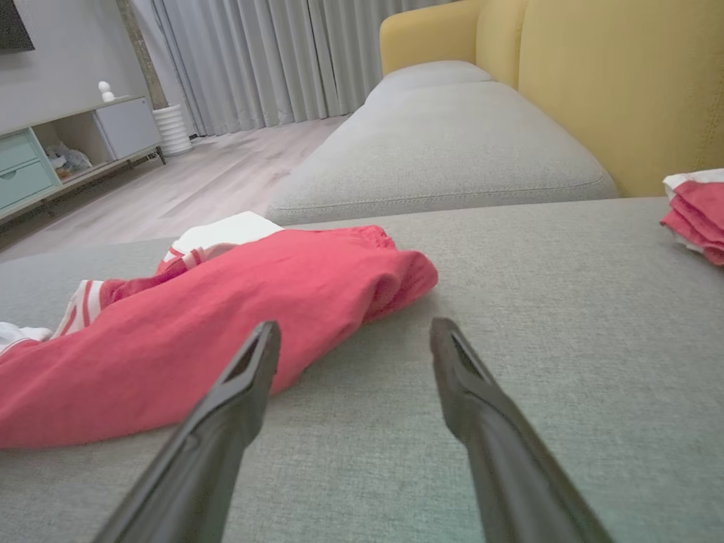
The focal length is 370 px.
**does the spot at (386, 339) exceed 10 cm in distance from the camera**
Yes

